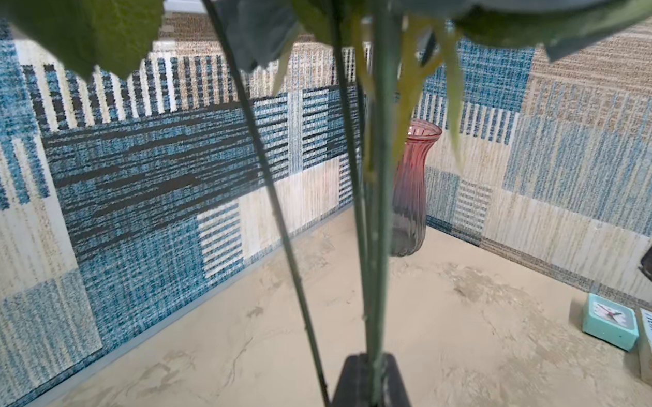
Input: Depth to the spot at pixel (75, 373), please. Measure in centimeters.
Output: 46.9 centimeters
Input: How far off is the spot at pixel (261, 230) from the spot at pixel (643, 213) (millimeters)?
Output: 640 millimeters
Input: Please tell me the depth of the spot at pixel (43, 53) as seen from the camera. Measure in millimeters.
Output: 345 millimeters
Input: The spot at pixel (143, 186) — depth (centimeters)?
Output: 46.0 centimeters
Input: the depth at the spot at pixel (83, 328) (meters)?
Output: 0.461 meters
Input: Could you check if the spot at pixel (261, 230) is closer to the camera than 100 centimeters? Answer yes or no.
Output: yes
